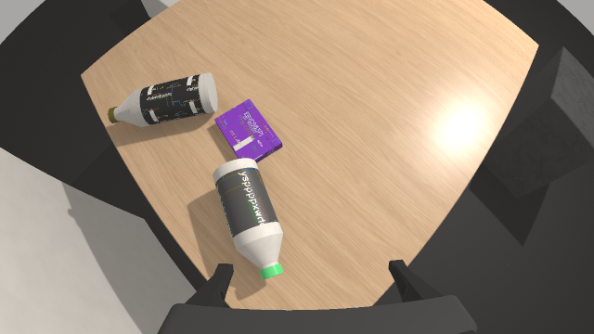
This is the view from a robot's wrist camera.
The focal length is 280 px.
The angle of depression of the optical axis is 69°.
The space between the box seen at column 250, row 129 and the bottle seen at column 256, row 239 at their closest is 8 mm.
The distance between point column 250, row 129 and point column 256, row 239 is 189 mm.
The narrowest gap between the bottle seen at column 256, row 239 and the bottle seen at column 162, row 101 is 118 mm.
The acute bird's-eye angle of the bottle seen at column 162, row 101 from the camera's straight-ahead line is 84°.
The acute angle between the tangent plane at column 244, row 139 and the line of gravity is 90°.
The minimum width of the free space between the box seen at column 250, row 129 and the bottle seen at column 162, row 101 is 11 mm.
